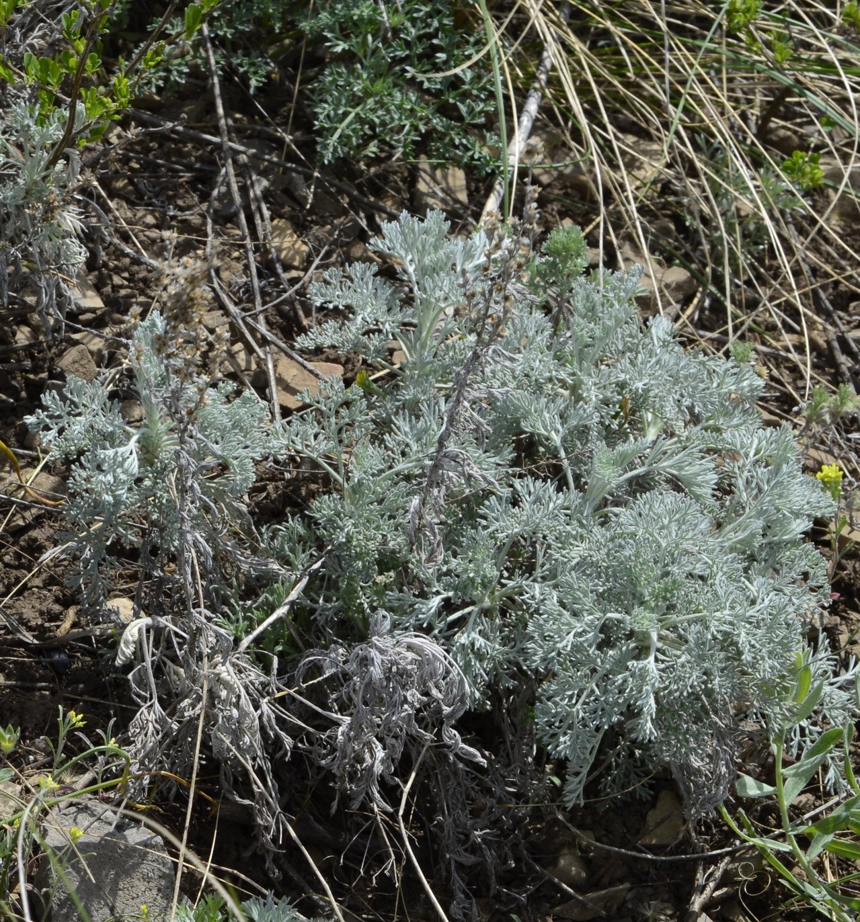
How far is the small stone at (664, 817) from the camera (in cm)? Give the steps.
Edges: (673, 791), (653, 846)
True size ≈ 14.3 cm
Size in the image = sqrt((673 - 653)^2 + (846 - 791)^2) = 59 px
Focal length ≈ 1000 px
Depth = focal length * true size / size in the image = 1000 * 14.3 / 59 = 242.4 cm
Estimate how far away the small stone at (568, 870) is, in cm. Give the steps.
Edges: (556, 858), (588, 880)
True size ≈ 9.2 cm
Size in the image = sqrt((588 - 556)^2 + (880 - 858)^2) = 39 px
Depth = focal length * true size / size in the image = 1000 * 9.2 / 39 = 235.9 cm
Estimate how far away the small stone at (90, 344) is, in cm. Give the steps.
Edges: (74, 334), (100, 364)
True size ≈ 11.5 cm
Size in the image = sqrt((100 - 74)^2 + (364 - 334)^2) = 40 px
Depth = focal length * true size / size in the image = 1000 * 11.5 / 40 = 287.5 cm
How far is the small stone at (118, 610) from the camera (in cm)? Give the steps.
Edges: (106, 607), (134, 607)
True size ≈ 7.1 cm
Size in the image = 134 - 106 = 28 px
Depth = focal length * true size / size in the image = 1000 * 7.1 / 28 = 253.6 cm
